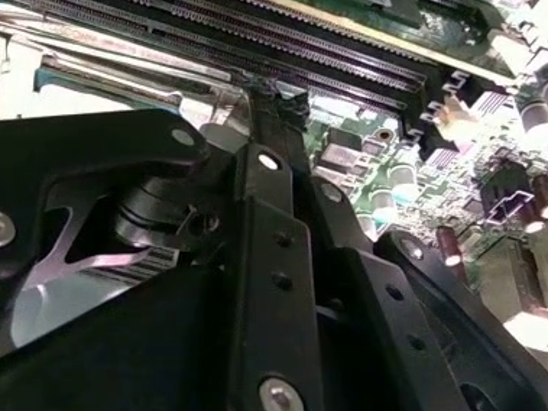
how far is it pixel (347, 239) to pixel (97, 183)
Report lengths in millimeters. 48 millimeters.
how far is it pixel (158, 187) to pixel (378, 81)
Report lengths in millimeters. 74 millimeters.
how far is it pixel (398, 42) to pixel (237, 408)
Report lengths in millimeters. 74 millimeters.
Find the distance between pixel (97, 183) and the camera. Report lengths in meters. 0.094 meters.
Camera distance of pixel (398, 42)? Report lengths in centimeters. 10.8 centimeters.
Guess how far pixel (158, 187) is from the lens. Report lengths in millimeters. 107 millimeters.
